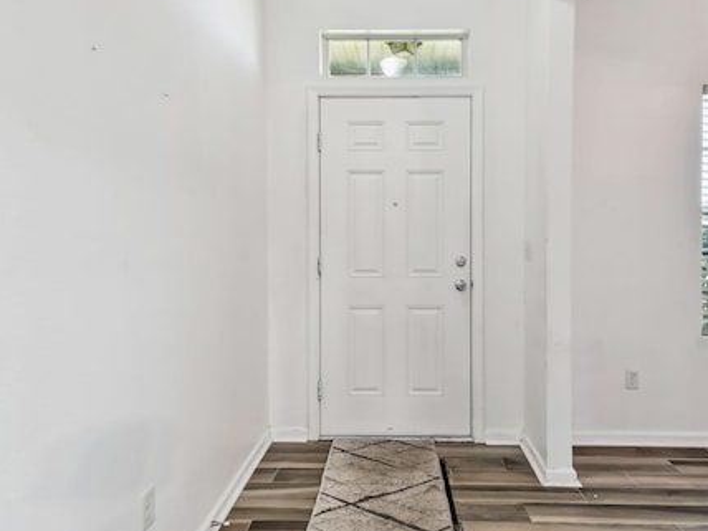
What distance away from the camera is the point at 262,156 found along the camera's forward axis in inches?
114

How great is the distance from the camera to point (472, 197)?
9.48ft

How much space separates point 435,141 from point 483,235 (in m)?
0.62

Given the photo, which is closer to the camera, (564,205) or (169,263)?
(169,263)

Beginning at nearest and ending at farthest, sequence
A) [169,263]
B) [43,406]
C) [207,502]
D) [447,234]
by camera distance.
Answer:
[43,406], [169,263], [207,502], [447,234]

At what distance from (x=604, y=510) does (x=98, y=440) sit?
6.68 ft

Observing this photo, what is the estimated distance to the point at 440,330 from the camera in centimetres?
297

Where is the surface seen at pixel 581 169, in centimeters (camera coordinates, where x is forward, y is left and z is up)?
(280, -131, 55)

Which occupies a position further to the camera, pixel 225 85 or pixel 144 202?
pixel 225 85

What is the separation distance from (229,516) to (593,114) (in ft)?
9.01

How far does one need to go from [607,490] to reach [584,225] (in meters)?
1.38

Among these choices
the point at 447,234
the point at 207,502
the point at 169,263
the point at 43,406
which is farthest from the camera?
the point at 447,234

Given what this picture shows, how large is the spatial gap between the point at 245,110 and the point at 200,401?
1415 mm

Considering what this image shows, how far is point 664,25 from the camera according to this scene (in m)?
2.70

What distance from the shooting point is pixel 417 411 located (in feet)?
9.87

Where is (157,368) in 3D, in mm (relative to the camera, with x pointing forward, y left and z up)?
(1663, 607, -319)

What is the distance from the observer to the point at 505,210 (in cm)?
287

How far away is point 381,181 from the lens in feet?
9.72

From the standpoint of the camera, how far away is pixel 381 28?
114 inches

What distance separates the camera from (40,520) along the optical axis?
114 cm

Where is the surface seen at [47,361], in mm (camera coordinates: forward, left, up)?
(1151, 649, -203)

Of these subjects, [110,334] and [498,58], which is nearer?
[110,334]

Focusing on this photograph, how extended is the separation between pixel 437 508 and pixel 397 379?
89cm
